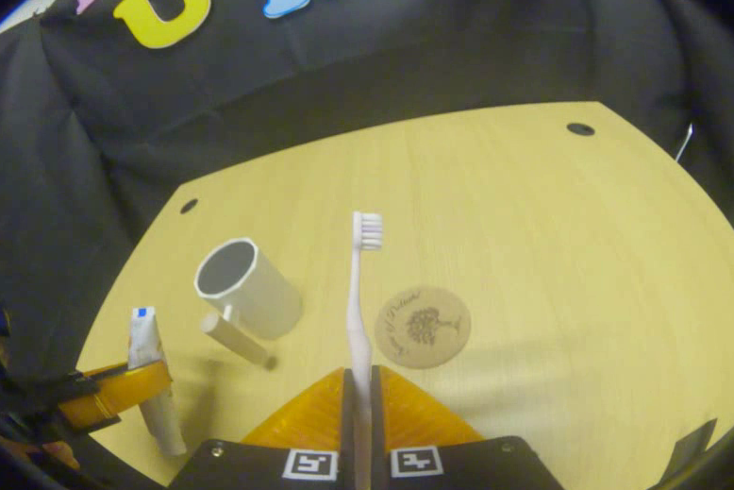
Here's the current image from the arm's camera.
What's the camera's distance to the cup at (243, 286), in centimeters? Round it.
25
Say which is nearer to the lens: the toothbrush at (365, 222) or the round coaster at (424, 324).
toothbrush
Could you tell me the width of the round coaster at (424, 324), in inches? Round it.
4
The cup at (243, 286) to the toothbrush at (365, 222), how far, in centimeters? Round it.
14
